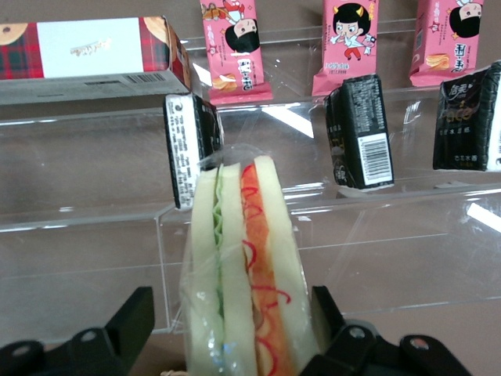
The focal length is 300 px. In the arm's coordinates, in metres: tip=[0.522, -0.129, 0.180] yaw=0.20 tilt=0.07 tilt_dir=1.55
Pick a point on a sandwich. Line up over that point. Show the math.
Sandwich: at (243, 275)
Where the gripper would land: (235, 292)
Error right in the image ≈ 0.005 m
Error up in the image ≈ 0.015 m
Image right, in the arm's axes = (cos(yaw), sin(yaw)) = (cos(0.20), sin(0.20)) = (0.980, 0.199)
Image up, in the arm's axes = (-sin(yaw), cos(yaw)) = (-0.199, 0.980)
Move = error right × image right + error up × image up = 0.005 × (0.980, 0.199) + 0.015 × (-0.199, 0.980) = (0.002, 0.016) m
Target = tip + move = (0.522, -0.129) + (0.002, 0.016) = (0.524, -0.113) m
Distance to move = √(0.002² + 0.016²) = 0.016 m
Lined up to begin with (within 0.02 m)? 0.016 < 0.02, so yes
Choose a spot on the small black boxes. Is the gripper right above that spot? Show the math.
Small black boxes: at (360, 130)
Where the gripper would land: (235, 292)
Error right in the image ≈ 0.083 m
Error up in the image ≈ 0.087 m
Image right, in the arm's axes = (cos(yaw), sin(yaw)) = (cos(0.20), sin(0.20)) = (0.980, 0.199)
Image up, in the arm's axes = (-sin(yaw), cos(yaw)) = (-0.199, 0.980)
Move = error right × image right + error up × image up = 0.083 × (0.980, 0.199) + 0.087 × (-0.199, 0.980) = (0.064, 0.102) m
Target = tip + move = (0.522, -0.129) + (0.064, 0.102) = (0.586, -0.027) m
Distance to move = √(0.064² + 0.102²) = 0.120 m
Lined up (within 0.02 m)? 0.120 ≥ 0.02, so no
